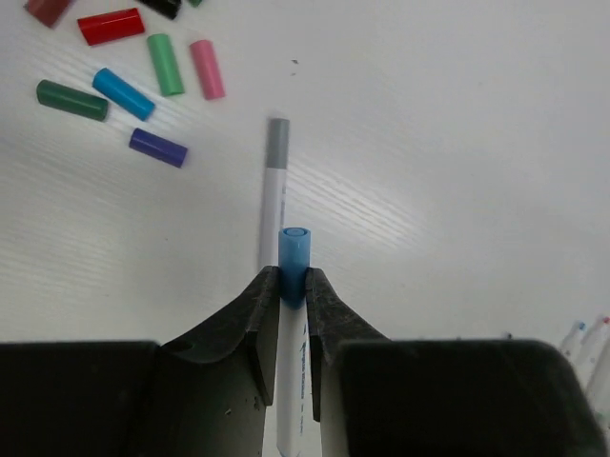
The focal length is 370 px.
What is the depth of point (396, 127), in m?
0.259
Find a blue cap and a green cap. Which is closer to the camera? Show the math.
Blue cap: at (295, 240), depth ~ 14.0 cm
Green cap: at (159, 45), depth ~ 19.5 cm
Comparison: 14.0 < 19.5
Answer: blue cap
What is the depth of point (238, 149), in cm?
22.9
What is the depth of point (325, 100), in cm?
23.9
